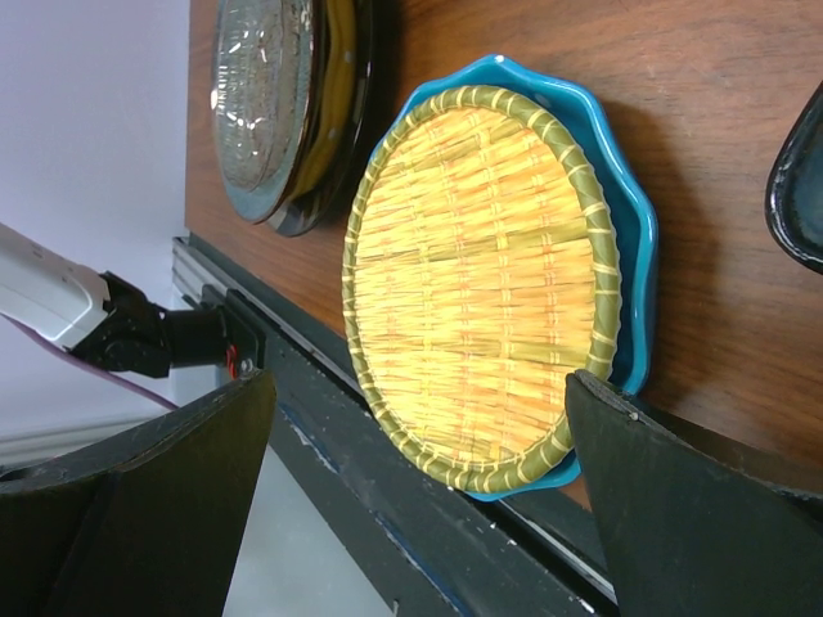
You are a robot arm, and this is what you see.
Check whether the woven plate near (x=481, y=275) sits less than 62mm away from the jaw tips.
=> Nope.
